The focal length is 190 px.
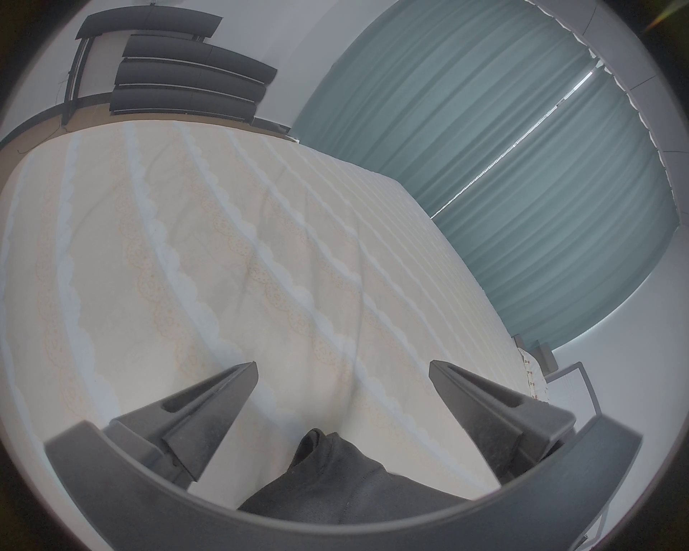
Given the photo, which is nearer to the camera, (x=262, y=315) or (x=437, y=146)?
(x=262, y=315)

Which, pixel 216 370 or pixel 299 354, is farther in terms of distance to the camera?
pixel 299 354

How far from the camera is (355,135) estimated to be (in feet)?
4.68

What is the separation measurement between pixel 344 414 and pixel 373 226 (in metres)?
0.32

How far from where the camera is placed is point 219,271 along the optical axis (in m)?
0.12

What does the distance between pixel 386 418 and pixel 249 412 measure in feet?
0.39

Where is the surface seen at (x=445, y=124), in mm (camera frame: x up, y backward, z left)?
(1122, -1032, -751)

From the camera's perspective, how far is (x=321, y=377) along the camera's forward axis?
0.13 metres

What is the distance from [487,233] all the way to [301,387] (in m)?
1.51

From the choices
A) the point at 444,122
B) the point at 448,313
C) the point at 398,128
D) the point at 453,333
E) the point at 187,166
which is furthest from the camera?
the point at 398,128

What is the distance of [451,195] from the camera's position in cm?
118.2

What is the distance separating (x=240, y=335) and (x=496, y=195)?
1.57 meters

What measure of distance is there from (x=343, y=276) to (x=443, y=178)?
1403 millimetres

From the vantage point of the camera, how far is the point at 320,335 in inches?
5.95

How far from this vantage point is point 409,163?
1272 millimetres

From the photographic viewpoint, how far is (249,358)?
0.350 ft

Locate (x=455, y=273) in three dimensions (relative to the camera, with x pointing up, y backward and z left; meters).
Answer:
(0.008, -0.650, -0.428)

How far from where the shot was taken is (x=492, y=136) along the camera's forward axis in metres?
0.89

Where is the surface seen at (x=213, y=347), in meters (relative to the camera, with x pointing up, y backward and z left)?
(-0.044, -0.096, 0.080)

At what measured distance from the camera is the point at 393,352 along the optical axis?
197 millimetres

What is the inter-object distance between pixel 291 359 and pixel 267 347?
0.064ft

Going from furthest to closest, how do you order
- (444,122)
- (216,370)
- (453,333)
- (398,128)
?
(398,128) > (444,122) > (453,333) > (216,370)

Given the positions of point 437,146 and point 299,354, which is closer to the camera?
point 299,354
